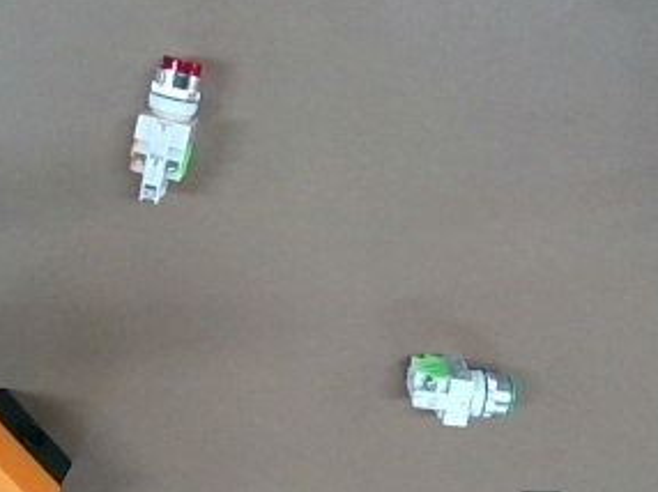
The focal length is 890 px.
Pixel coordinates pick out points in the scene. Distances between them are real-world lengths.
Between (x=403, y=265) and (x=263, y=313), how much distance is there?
93mm

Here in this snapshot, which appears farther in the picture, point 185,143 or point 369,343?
point 369,343

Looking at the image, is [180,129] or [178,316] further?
[178,316]

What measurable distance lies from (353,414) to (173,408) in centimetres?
11.5

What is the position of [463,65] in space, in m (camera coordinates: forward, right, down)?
(0.523, 0.079, -0.107)

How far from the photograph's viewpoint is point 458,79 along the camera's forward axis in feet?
1.724

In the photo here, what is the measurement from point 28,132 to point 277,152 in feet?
0.491

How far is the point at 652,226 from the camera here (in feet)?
1.813

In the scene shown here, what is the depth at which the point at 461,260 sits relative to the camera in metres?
0.556

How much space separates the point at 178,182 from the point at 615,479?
1.128 feet

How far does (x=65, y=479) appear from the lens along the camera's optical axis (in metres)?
0.591

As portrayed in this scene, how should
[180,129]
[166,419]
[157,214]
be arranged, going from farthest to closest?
[166,419] > [157,214] > [180,129]

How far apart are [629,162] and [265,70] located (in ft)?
0.745

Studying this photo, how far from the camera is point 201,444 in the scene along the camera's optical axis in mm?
587

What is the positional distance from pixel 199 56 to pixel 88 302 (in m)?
0.169

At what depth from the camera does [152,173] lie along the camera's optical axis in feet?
1.678

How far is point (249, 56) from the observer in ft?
1.702

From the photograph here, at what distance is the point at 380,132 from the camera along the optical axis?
53.3 cm

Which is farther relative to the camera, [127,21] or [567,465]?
[567,465]

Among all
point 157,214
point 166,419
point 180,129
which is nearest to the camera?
point 180,129

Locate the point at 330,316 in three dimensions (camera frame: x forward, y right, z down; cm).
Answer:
(56.4, 0.0, 4.3)

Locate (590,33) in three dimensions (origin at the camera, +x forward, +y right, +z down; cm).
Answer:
(51.9, 15.4, -12.6)

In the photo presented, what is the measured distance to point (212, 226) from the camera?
1.795 ft
